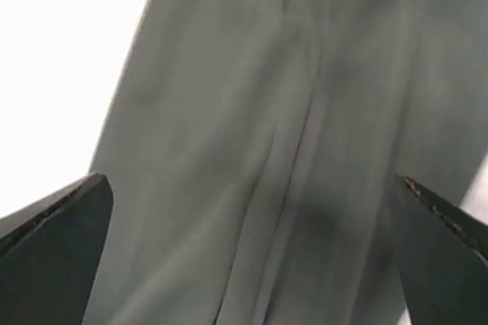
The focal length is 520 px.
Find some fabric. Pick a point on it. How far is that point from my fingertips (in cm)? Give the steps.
Where the fingertips would meet: at (248, 188), depth ≈ 14.9 cm
Fabric: at (345, 28), depth ≈ 26.3 cm
Ahead = object depth - fingertip depth = 26.3 - 14.9 = 11.4 cm
Right of the fingertips ≈ 4.4 cm
Down from the fingertips ≈ -6.8 cm
Total distance = √(ahead² + right² + down²) = √(11.4² + 4.4² + (-6.8)²) = 14.0 cm
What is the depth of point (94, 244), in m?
0.139
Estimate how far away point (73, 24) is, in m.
0.313
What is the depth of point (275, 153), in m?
0.281
